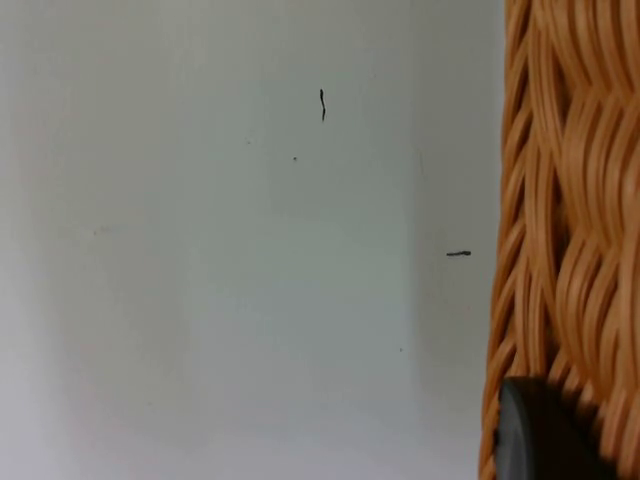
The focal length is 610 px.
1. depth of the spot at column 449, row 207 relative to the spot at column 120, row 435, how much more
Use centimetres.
Approx. 4.2 cm.
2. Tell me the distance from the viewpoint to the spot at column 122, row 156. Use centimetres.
Approx. 24.9 cm.
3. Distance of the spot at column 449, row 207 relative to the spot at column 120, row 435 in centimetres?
Approx. 18.3 cm.
